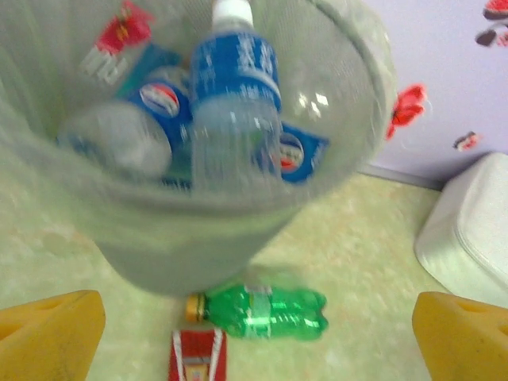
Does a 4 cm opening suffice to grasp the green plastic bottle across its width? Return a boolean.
False
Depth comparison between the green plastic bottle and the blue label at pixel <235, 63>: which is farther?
The green plastic bottle.
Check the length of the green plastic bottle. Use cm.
~15.6 cm.
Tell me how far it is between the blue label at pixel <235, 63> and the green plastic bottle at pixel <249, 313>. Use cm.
~25.8 cm.
